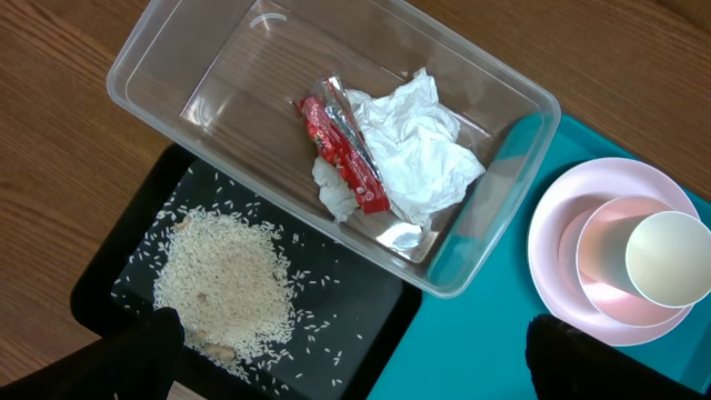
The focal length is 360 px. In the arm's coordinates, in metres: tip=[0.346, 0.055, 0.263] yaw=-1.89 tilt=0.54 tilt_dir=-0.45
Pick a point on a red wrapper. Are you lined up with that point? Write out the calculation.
Red wrapper: at (324, 107)
Spot straight below the gripper: (335, 255)
Gap right in the picture: about -0.013 m
Gap up in the picture: about 0.134 m
Picture right, in the arm's axes = (cos(yaw), sin(yaw)) = (cos(-1.89), sin(-1.89)) = (-0.314, -0.949)
Picture up, in the arm's axes = (-sin(yaw), cos(yaw)) = (0.949, -0.314)
Move = gap right * picture right + gap up * picture up = -0.013 * (-0.314, -0.949) + 0.134 * (0.949, -0.314) = (0.131, -0.030) m
Goal = tip + move = (0.346, 0.055) + (0.131, -0.030) = (0.477, 0.025) m
Distance to move = sqrt(0.131^2 + (-0.030)^2) = 0.134 m
Lined up (within 0.02 m)? 0.134 >= 0.02, so no
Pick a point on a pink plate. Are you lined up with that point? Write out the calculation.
Pink plate: at (603, 179)
Spot straight below the gripper: (335, 255)
Gap right in the picture: about 0.277 m
Gap up in the picture: about 0.080 m
Picture right, in the arm's axes = (cos(yaw), sin(yaw)) = (cos(-1.89), sin(-1.89)) = (-0.314, -0.949)
Picture up, in the arm's axes = (-sin(yaw), cos(yaw)) = (0.949, -0.314)
Move = gap right * picture right + gap up * picture up = 0.277 * (-0.314, -0.949) + 0.080 * (0.949, -0.314) = (-0.011, -0.288) m
Goal = tip + move = (0.346, 0.055) + (-0.011, -0.288) = (0.335, -0.233) m
Distance to move = sqrt((-0.011)^2 + (-0.288)^2) = 0.288 m
Lined up (within 0.02 m)? 0.288 >= 0.02, so no
